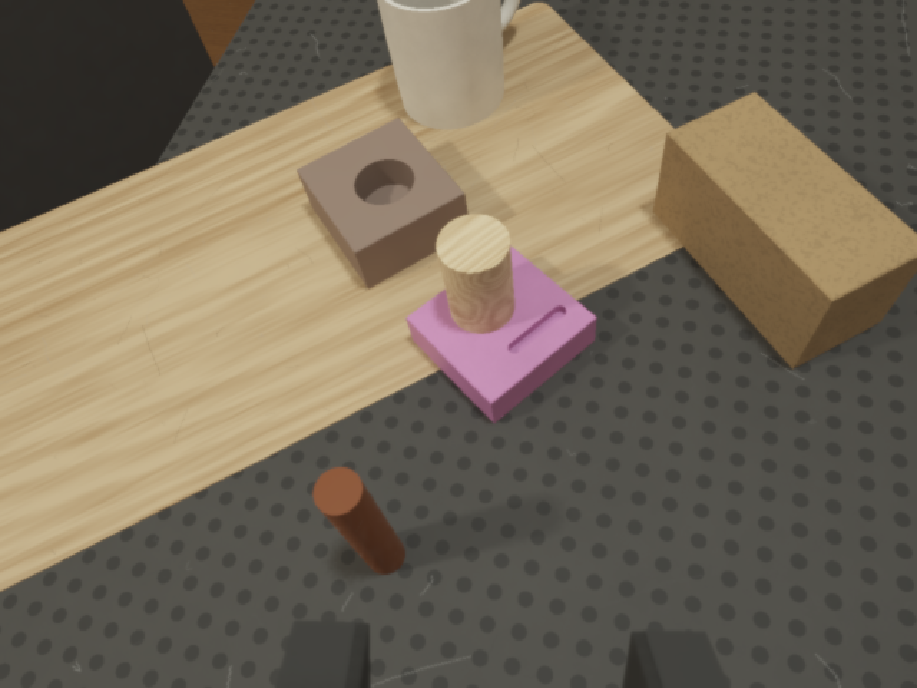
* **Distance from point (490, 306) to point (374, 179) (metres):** 0.131 meters
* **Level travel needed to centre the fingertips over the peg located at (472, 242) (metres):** 0.192 meters
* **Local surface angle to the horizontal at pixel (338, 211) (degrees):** 1 deg
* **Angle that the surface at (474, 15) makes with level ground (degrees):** 90 deg
